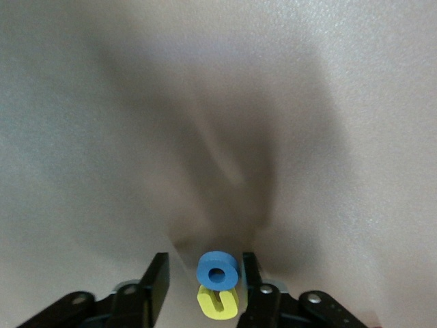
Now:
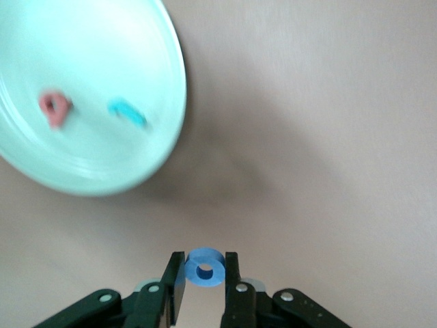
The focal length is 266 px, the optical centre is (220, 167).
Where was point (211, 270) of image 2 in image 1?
moved
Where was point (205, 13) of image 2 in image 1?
out of view
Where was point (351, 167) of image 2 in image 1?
out of view
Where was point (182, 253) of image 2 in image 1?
on the gripper
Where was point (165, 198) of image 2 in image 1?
out of view
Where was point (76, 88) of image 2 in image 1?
out of view
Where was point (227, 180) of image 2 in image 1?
out of view
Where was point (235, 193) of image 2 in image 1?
out of view
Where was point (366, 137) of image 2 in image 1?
out of view
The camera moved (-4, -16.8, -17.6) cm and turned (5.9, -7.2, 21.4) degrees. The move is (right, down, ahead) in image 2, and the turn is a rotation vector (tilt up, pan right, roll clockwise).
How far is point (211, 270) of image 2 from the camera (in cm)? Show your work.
Match in image 1: it moved, so can't triangulate
Depth by eye ~ 16.1 cm
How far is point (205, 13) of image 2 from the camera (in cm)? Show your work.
Match in image 1: out of view, so can't triangulate
Depth by eye ~ 20.4 cm
